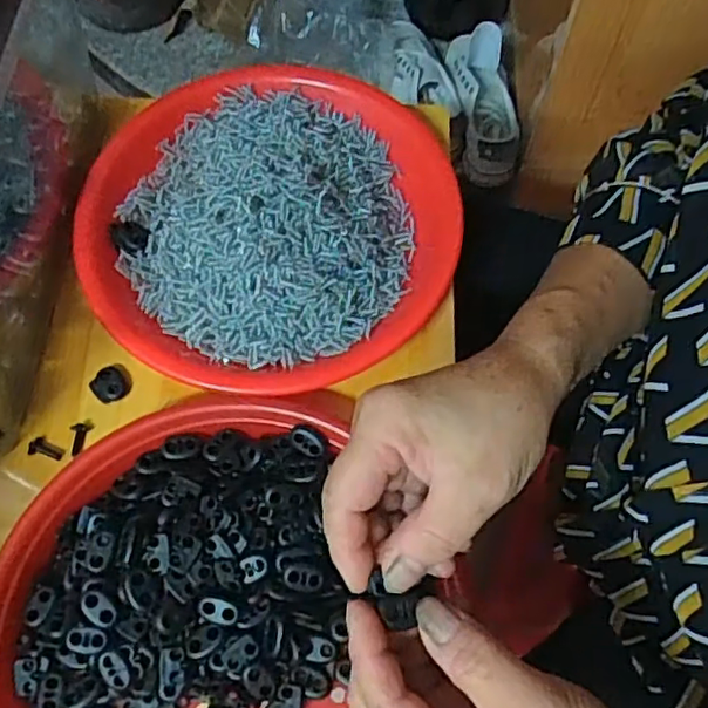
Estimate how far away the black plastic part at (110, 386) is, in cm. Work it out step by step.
Edge pixels: (94, 396), (128, 371)
Real size ~ 2.4 cm
Apparent size = sqrt((128 - 94)**2 + (396 - 371)**2) = 42 px
Focal length ~ 710 px
Distance = focal length * real size / apparent size = 710 * 2.4 / 42 = 40.6 cm
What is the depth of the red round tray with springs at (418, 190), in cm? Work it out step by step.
Edge pixels: (71, 229), (464, 229)
Real size ~ 23.3 cm
Apparent size = 464 - 71 = 393 px
Distance = focal length * real size / apparent size = 710 * 23.3 / 393 = 42.1 cm
